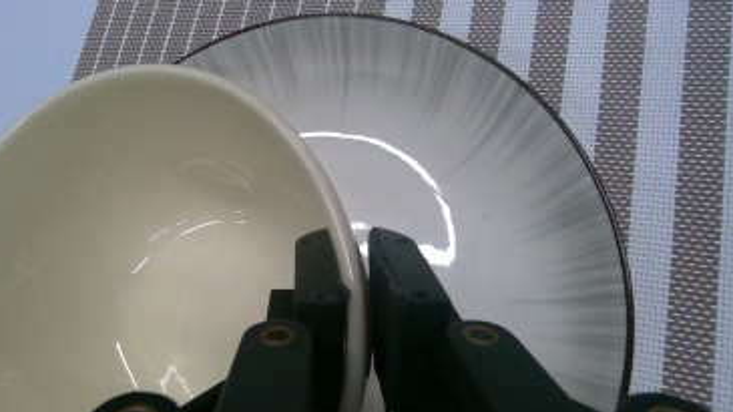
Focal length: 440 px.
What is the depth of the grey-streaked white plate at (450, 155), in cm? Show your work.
True size: about 14.0 cm
Edge pixels: (248, 30), (629, 295)
Apparent size = sqrt((629 - 248)^2 + (295 - 30)^2) = 464 px
Depth = focal length * true size / apparent size = 440 * 14.0 / 464 = 13.3 cm
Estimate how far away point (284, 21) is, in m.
0.150
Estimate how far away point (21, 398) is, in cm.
10.8
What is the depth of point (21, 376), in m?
0.111
